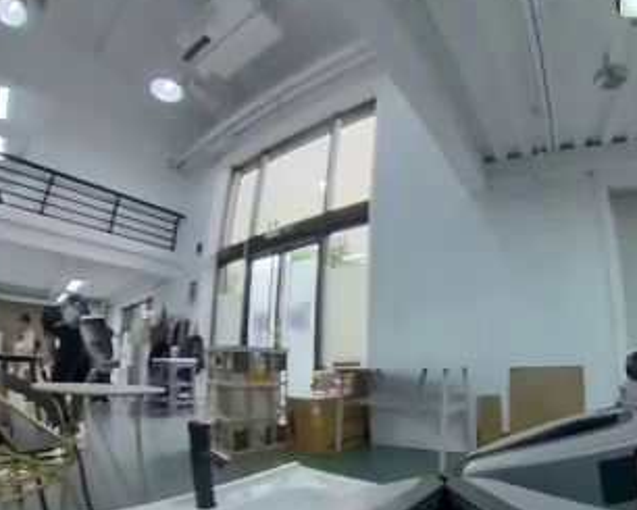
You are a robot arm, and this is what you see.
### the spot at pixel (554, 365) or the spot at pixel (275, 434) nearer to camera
The spot at pixel (554, 365)

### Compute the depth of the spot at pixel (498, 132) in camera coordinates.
2.27 m

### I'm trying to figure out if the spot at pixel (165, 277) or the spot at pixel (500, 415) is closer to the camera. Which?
The spot at pixel (500, 415)

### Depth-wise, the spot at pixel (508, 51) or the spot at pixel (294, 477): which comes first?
The spot at pixel (294, 477)

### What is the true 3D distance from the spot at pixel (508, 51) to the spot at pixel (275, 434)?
3.32 m

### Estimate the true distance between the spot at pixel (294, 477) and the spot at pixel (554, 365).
2.19 m

